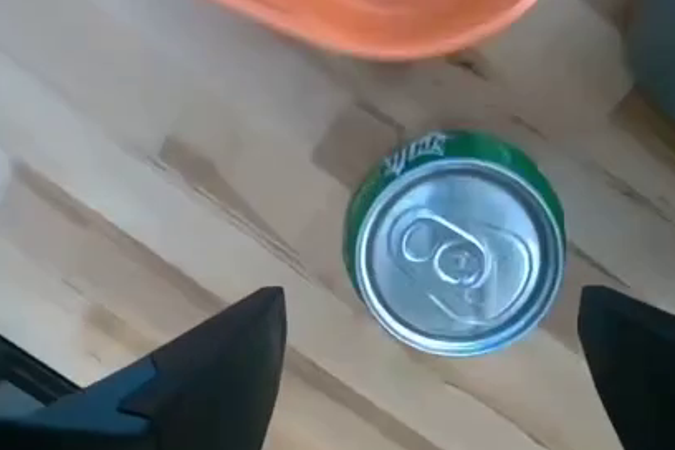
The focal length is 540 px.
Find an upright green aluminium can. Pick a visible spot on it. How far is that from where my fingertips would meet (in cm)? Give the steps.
Where the fingertips would meet: pixel (441, 307), depth ~ 10.9 cm
Upright green aluminium can: pixel (457, 255), depth ~ 14.2 cm
Ahead = object depth - fingertip depth = 14.2 - 10.9 = 3.3 cm
Right of the fingertips ~ 0.7 cm
Down from the fingertips ~ -0.8 cm
Distance = sqrt(ahead**2 + right**2 + down**2) = sqrt(3.3**2 + 0.7**2 + (-0.8)**2) = 3.5 cm
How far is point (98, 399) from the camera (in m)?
0.062
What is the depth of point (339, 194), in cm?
26.3
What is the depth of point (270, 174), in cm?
26.3
